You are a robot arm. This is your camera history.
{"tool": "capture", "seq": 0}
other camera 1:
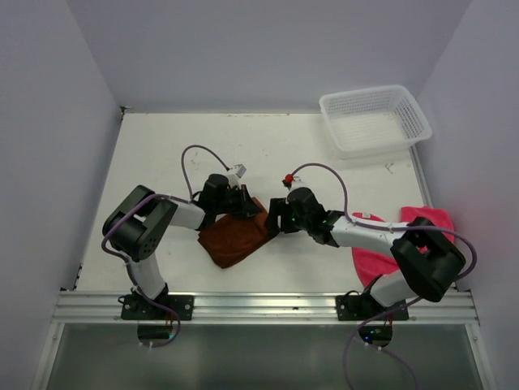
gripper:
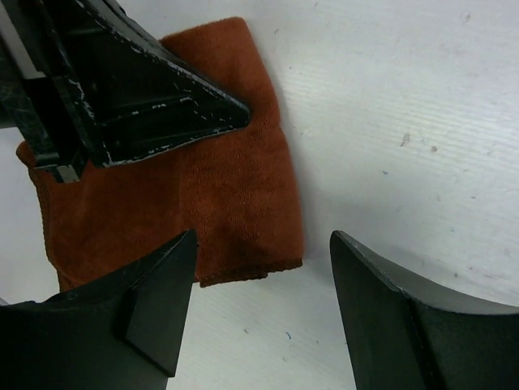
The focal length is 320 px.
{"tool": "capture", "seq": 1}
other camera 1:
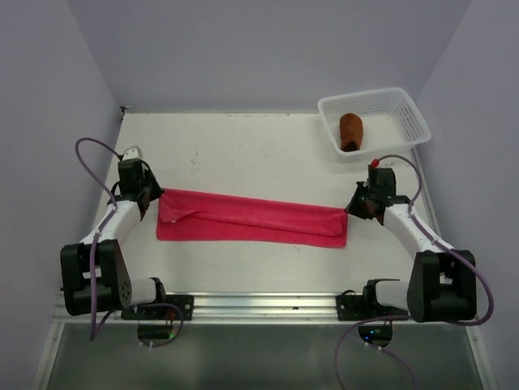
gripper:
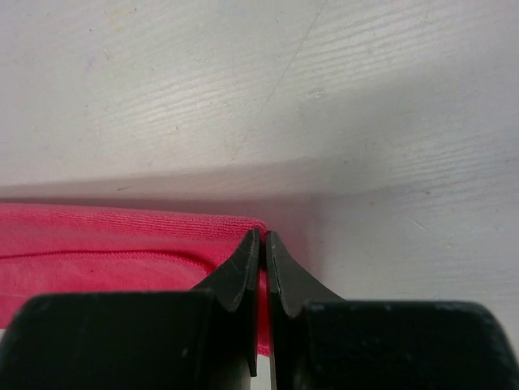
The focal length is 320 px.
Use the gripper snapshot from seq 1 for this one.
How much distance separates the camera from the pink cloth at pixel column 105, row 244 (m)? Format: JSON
{"result_m": 0.229}
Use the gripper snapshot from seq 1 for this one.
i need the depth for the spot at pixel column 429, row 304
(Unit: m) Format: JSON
{"result_m": 0.033}
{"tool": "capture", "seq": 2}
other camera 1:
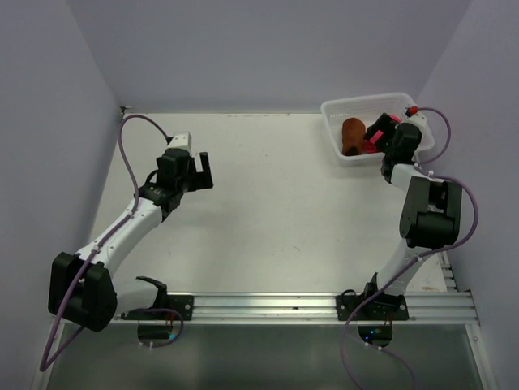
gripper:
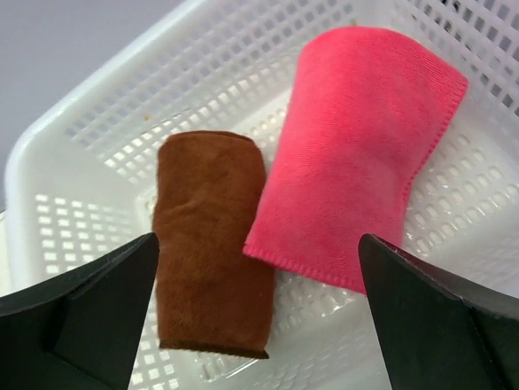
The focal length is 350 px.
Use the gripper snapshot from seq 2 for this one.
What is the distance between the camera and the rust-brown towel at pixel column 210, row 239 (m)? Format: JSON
{"result_m": 0.223}
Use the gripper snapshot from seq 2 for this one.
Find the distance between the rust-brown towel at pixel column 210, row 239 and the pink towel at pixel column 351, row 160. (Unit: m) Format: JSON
{"result_m": 0.100}
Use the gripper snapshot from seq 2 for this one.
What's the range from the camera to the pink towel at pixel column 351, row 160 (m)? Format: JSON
{"result_m": 0.203}
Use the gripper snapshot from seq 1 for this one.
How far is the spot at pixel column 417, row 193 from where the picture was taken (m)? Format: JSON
{"result_m": 0.167}
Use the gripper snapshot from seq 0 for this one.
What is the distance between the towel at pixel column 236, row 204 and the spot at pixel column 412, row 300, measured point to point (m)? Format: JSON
{"result_m": 0.125}
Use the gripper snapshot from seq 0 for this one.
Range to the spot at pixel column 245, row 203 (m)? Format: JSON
{"result_m": 0.186}
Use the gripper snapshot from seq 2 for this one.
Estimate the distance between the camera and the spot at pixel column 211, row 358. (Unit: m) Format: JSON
{"result_m": 0.264}
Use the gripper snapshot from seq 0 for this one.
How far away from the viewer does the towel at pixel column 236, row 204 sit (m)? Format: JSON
{"result_m": 0.187}
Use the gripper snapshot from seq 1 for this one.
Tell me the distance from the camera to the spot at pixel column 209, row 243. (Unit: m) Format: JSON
{"result_m": 0.195}
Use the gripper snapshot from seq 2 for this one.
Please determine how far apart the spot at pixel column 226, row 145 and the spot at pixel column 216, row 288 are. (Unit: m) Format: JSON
{"result_m": 0.106}
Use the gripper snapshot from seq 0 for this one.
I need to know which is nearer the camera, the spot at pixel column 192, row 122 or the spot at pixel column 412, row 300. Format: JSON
{"result": "spot at pixel column 412, row 300"}
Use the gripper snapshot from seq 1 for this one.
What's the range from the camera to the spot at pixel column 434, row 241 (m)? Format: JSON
{"result_m": 0.172}
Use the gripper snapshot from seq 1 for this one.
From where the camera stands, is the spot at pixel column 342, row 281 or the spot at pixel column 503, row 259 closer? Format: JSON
{"result": "spot at pixel column 503, row 259"}
